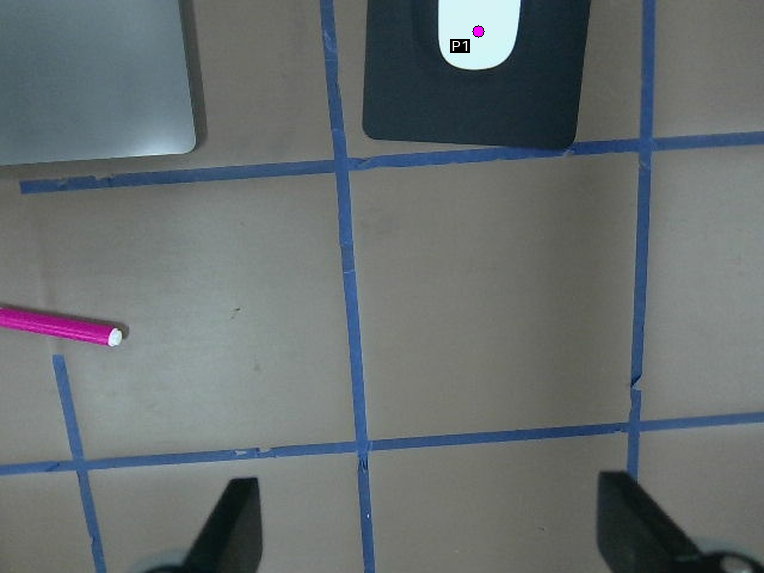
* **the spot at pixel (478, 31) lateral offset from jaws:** 5 cm to the right
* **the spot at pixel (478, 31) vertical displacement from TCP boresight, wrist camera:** 21 cm up
